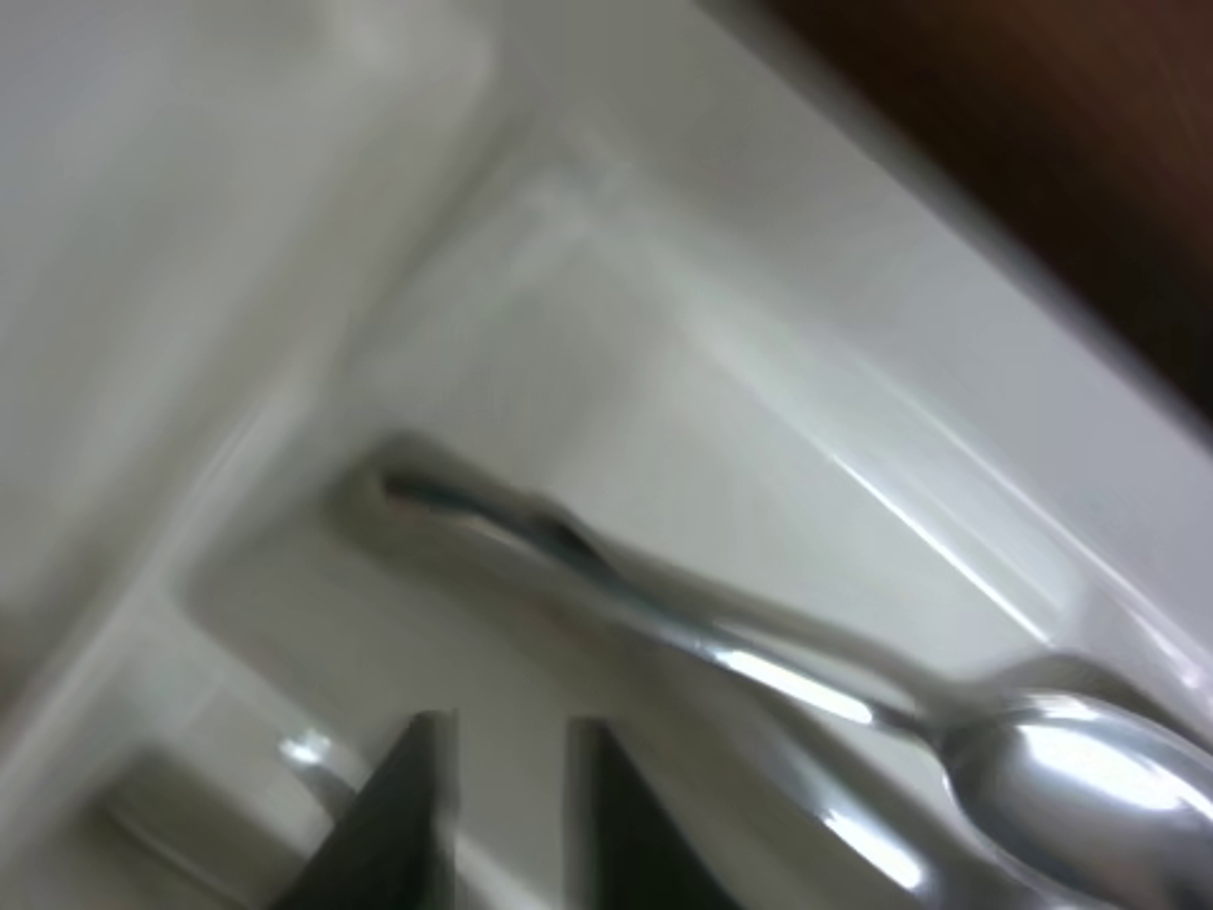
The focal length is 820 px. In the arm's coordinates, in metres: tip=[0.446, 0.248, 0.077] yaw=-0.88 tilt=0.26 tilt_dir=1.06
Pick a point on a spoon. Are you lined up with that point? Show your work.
Spoon: pixel (1125, 817)
Spot straight below the gripper: (540, 547)
Offset right in the picture ≈ 0.122 m
Offset up in the picture ≈ -0.053 m
Picture right, in the arm's axes = (cos(yaw), sin(yaw)) = (cos(-0.88), sin(-0.88)) = (0.637, -0.771)
Picture up, in the arm's axes = (-sin(yaw), cos(yaw)) = (0.771, 0.637)
Move = offset right × picture right + offset up × picture up = 0.122 × (0.637, -0.771) + (-0.053) × (0.771, 0.637) = (0.037, -0.128) m
Target = tip + move = (0.446, 0.248) + (0.037, -0.128) = (0.483, 0.120) m
Distance to move = √(0.037² + (-0.128)²) = 0.133 m
Lined up (within 0.02 m)? 0.133 ≥ 0.02, so no
